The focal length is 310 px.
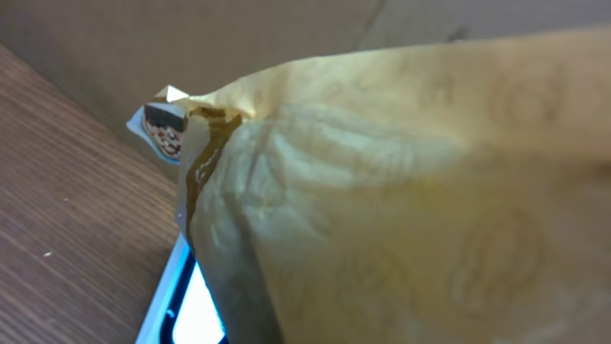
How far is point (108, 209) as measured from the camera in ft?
0.790

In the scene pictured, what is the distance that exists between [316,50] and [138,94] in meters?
0.172

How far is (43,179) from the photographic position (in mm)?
231

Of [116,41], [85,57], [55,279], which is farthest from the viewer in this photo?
[85,57]

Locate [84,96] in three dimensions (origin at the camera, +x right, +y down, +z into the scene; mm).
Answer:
(-213, -73, 299)

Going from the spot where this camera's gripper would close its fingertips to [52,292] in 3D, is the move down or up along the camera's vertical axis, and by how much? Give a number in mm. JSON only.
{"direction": "down", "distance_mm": 40}

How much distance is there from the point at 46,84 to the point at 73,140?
0.077 m

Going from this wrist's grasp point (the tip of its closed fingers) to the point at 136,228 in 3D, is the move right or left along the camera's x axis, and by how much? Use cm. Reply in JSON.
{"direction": "left", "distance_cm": 13.1}

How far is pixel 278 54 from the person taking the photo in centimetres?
21.3

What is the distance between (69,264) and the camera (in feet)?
0.664

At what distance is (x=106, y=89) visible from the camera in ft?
0.942

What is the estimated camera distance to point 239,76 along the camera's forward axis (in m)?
0.231

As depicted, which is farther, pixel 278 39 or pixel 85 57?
pixel 85 57

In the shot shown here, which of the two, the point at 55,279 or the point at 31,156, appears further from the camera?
the point at 31,156

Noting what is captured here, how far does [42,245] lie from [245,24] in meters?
0.200

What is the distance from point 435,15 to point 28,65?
36.0 cm

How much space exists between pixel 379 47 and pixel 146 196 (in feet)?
0.721

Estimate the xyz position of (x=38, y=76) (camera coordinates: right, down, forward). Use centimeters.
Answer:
(-25.2, -8.9, 29.3)

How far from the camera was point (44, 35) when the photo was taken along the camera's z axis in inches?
11.31

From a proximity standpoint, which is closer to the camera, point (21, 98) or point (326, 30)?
point (326, 30)

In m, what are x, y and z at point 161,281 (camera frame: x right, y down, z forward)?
(-0.071, 0.056, 0.156)

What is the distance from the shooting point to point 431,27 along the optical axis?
17.3 centimetres

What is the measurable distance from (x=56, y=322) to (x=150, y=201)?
0.106 m

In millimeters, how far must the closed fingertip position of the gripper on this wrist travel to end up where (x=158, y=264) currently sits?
179

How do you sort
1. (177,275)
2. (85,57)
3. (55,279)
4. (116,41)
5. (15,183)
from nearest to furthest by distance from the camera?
(177,275)
(55,279)
(15,183)
(116,41)
(85,57)

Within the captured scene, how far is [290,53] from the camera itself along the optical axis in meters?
0.209

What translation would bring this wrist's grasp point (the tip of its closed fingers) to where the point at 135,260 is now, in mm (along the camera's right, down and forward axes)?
(-123, 31, 130)
